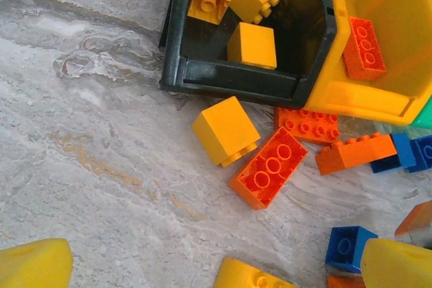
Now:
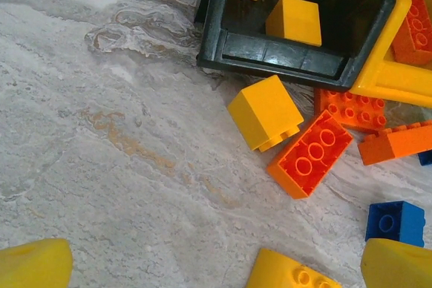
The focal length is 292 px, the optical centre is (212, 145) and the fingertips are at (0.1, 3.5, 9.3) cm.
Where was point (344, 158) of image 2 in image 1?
[302, 169]
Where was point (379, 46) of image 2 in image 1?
[326, 68]
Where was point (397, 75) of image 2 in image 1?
[346, 93]
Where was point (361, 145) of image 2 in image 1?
[317, 156]
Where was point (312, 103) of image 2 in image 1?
[272, 119]
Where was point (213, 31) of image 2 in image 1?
[173, 59]
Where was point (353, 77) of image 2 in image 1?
[305, 96]
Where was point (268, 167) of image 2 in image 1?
[230, 181]
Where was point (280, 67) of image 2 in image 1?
[237, 89]
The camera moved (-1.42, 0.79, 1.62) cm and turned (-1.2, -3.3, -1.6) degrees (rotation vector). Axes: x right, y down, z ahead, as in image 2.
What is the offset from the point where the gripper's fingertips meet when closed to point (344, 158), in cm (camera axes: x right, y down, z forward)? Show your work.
In image 1: (302, 169)
Lens distortion: small
With the camera's turn undone = (302, 169) rotated by (1.2, 3.3, 1.6) degrees = (320, 166)
Parallax in x = 320 - 344 = -24 px
Pixels from centre = 320 - 212 = 108 px
Depth = (focal length · move right - pixels from centre · move ahead) / parallax = (292 · (-1.42) - 108 · 1.62) / (-24) = (-414.64 - 174.96) / (-24) = -589.6 / (-24) = 24.6 cm
Right of the camera = (x - centre x) · depth / focal length = (344 - 212) · 24.6 / 292 = 11.1 cm
Down from the camera = (y - centre y) · depth / focal length = (158 - 145) · 24.6 / 292 = 1.1 cm
From the fingertips = (right, down, depth) - fingertips = (11.1, 1.1, 24.6) - (0.1, 3.5, 9.3) = (11.0, -2.4, 15.3) cm
Between the fingers? no
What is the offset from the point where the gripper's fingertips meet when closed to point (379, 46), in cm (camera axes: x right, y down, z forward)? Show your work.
In image 1: (326, 68)
Lens distortion: small
With the camera's turn undone = (326, 68) rotated by (1.2, 3.3, 1.6) degrees = (349, 63)
Parallax in x = 349 - 379 = -30 px
Pixels from centre = 349 - 212 = 137 px
Depth = (focal length · move right - pixels from centre · move ahead) / parallax = (292 · (-1.42) - 137 · 1.62) / (-30) = (-414.64 - 221.94) / (-30) = -636.58 / (-30) = 21.2 cm
Right of the camera ≈ 12.3 cm
Down from the camera ≈ -7.3 cm
From the fingertips = (right, down, depth) - fingertips = (12.3, -7.3, 21.2) - (0.1, 3.5, 9.3) = (12.2, -10.8, 11.9) cm
Between the fingers? no
